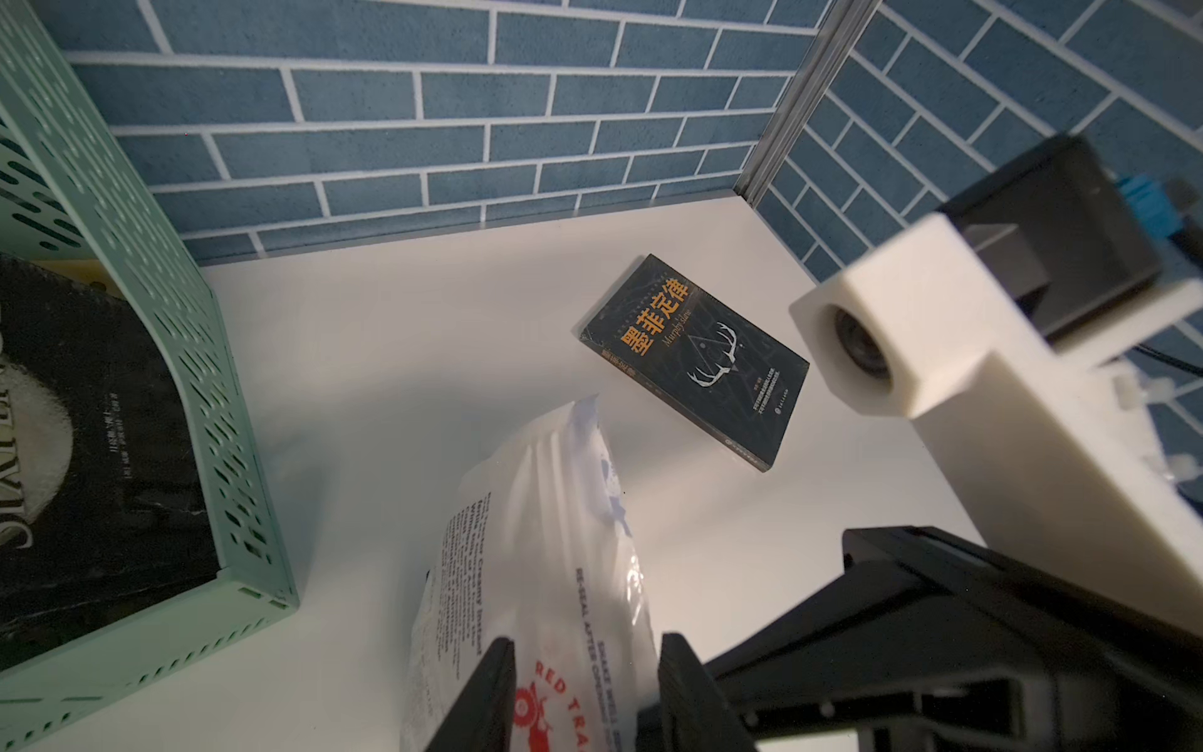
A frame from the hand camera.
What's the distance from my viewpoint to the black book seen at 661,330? approx. 41.9 cm
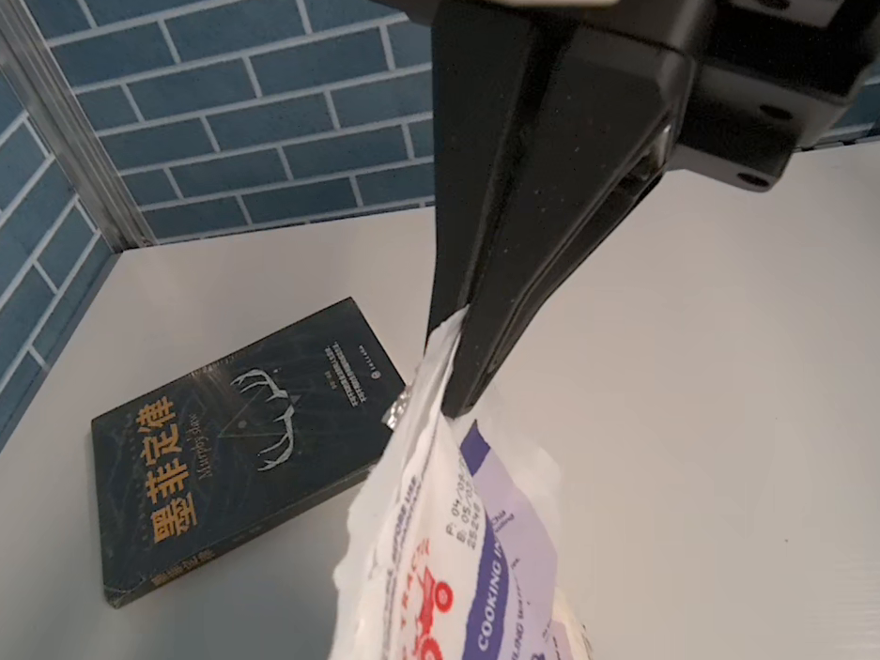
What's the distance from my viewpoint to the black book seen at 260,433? approx. 40.7 cm
